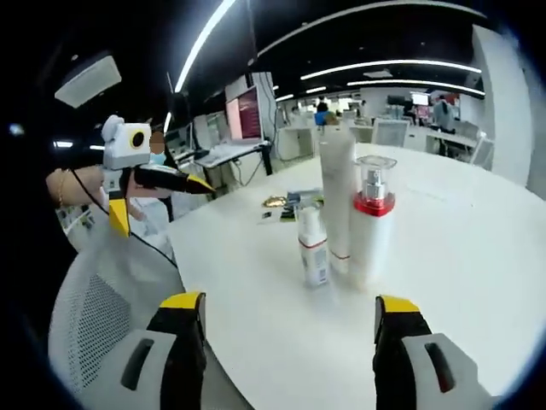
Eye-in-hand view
> Sliding the larger red-collared bottle located at (374, 200) straight sideways out of the frame, which way is the shorter trip, left or right?
1. right 2. left
1. right
> Which is safer from a crop that removes the bottom part of the photo, the tall white tube located at (336, 141) or the small bottle located at (311, 232)?
1. the tall white tube 2. the small bottle
1. the tall white tube
